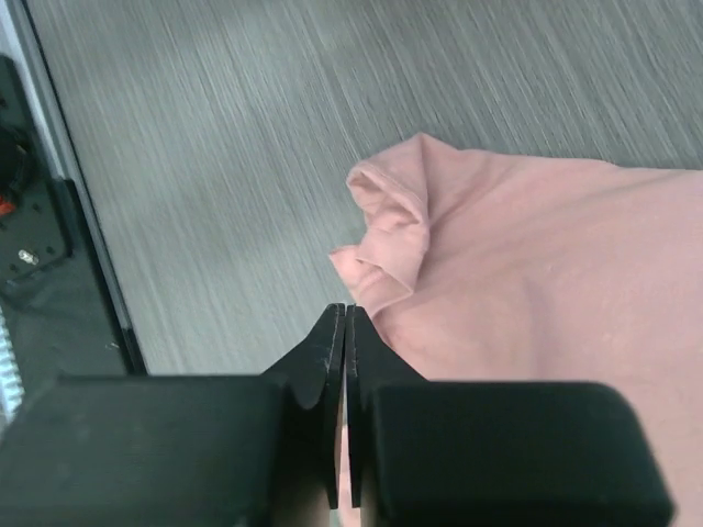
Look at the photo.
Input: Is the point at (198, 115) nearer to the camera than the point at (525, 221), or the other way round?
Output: the point at (525, 221)
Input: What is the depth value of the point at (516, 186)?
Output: 26.6 cm
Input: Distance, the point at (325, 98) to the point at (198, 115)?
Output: 10.7 cm
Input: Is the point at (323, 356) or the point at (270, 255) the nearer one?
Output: the point at (323, 356)
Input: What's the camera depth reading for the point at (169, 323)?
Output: 34.7 cm
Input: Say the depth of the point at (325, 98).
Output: 32.2 cm
